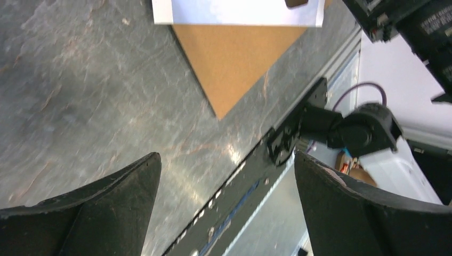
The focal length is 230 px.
### Is the hardboard at (233, 53) inside 74 mm of the manipulator's finger tips?
No.

